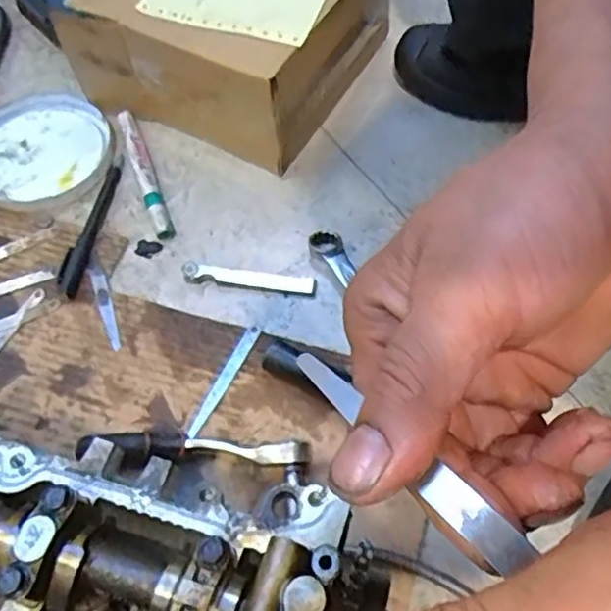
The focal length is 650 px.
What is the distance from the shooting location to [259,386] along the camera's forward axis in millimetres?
481

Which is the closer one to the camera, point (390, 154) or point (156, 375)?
point (156, 375)

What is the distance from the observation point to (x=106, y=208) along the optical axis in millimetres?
563

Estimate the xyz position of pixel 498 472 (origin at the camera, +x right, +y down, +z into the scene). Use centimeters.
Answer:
(5.2, 4.5, 17.2)

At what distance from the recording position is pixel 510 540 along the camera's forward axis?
0.150m

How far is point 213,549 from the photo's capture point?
0.292 m

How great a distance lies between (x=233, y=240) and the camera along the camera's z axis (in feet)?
1.813

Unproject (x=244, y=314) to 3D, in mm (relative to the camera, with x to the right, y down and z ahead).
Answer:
(-47, 7, 514)

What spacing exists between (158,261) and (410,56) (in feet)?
0.991

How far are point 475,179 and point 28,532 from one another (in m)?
0.248

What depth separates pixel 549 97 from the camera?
192mm

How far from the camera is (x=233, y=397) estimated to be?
1.564ft

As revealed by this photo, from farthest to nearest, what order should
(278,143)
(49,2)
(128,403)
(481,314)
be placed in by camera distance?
1. (49,2)
2. (278,143)
3. (128,403)
4. (481,314)

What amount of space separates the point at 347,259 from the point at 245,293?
86 mm

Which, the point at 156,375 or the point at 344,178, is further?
the point at 344,178

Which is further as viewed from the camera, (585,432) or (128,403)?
(128,403)

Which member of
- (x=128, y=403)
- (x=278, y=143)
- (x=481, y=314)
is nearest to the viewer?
(x=481, y=314)

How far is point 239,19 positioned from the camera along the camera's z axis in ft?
1.664

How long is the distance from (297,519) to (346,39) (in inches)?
16.45

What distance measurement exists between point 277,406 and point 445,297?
12.93 inches

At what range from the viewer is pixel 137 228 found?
0.558 meters

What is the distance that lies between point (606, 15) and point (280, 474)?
343 millimetres

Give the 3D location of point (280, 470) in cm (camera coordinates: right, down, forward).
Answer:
(-1.6, 11.2, 44.6)
